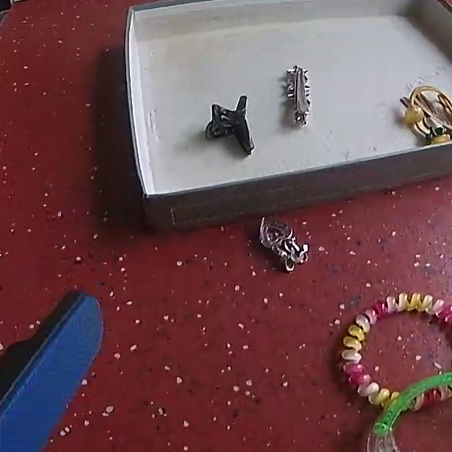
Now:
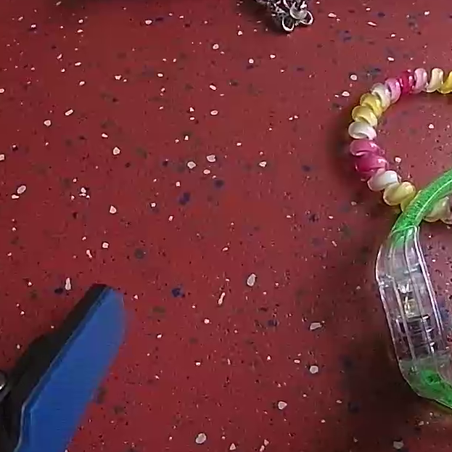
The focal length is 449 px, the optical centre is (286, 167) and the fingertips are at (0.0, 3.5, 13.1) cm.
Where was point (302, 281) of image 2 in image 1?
out of view
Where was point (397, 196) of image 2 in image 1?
[378, 399]
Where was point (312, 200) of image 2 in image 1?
[321, 405]
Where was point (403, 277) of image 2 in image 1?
out of view
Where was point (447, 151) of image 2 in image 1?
[411, 355]
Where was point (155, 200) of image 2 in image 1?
[215, 415]
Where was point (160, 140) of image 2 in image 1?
[210, 371]
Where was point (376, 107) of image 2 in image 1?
[359, 335]
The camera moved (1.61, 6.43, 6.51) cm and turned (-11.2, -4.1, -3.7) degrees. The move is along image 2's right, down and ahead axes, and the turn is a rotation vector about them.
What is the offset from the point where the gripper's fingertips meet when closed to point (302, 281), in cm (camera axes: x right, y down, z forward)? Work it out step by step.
Same point in image 1: out of view, so can't triangulate
Depth ~ 12.7 cm
Right of the camera = (x - centre x) * depth / focal length = (302 - 286) * 12.7 / 449 = 0.5 cm
Down from the camera = (y - centre y) * depth / focal length = (281 - 167) * 12.7 / 449 = 3.2 cm
Offset = (right, down, depth) - fingertips = (0.5, 3.2, 12.7) - (0.0, 3.5, 13.1) = (0.5, -0.3, -0.4) cm
Between the fingers? yes
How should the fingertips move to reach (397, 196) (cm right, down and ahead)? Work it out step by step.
Same point in image 1: (378, 399)
Lens distortion: too large to triangulate
Depth ~ 13.5 cm
Right of the camera = (x - centre x) * depth / focal length = (397 - 286) * 13.5 / 449 = 3.3 cm
Down from the camera = (y - centre y) * depth / focal length = (196 - 167) * 13.5 / 449 = 0.9 cm
Offset = (right, down, depth) - fingertips = (3.3, 0.9, 13.5) - (0.0, 3.5, 13.1) = (3.3, -2.6, 0.4) cm
Between the fingers? no
